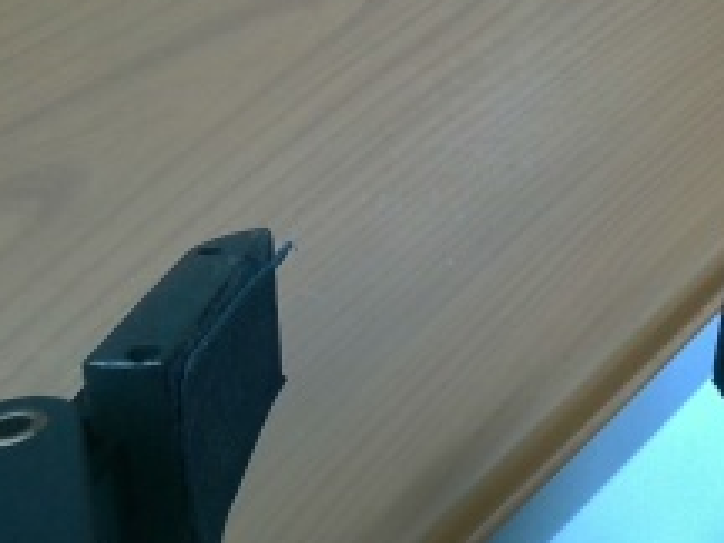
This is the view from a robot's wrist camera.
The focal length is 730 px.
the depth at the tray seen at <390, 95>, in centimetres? 18 cm.
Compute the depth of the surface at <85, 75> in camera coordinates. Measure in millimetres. 191 mm.
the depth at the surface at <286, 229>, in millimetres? 168 mm.
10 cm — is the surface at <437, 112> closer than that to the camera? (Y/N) N.
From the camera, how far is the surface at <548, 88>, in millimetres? 178 mm.
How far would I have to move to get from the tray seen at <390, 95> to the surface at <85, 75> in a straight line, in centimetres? 8 cm.
